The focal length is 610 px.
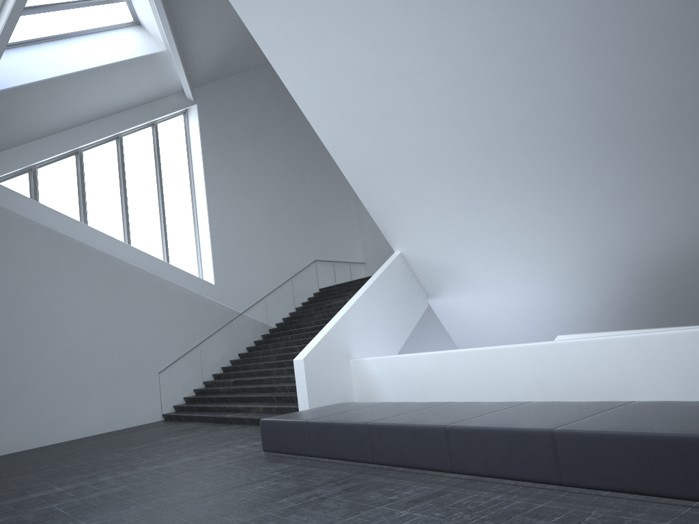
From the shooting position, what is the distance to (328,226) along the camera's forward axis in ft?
79.2

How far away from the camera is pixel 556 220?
11.7 metres

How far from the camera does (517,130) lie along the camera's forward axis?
10185mm

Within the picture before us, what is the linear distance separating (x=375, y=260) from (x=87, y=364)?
1310 cm

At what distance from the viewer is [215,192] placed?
19.4m

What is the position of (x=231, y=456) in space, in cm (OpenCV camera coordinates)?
(-177, 291, 906)

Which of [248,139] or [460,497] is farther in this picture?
[248,139]

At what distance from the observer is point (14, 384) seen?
13363 mm

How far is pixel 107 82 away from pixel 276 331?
9.06m

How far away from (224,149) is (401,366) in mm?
11440

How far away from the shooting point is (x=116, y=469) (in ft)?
30.2

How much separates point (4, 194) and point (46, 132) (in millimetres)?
1959

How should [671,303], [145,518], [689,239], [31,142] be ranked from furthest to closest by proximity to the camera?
[31,142], [671,303], [689,239], [145,518]

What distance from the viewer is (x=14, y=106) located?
1315 cm

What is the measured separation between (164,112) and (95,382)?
8209 millimetres

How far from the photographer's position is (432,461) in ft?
19.2

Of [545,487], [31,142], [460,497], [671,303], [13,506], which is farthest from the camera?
[31,142]

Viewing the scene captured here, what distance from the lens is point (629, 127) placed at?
887cm

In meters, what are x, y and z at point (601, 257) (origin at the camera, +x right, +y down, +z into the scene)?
(4.93, -0.09, 11.87)

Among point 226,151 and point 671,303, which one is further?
point 226,151

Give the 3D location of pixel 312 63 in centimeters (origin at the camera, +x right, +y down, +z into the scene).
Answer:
(-70, -383, 1166)

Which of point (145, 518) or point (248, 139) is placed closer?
point (145, 518)

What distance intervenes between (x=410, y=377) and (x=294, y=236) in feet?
38.4
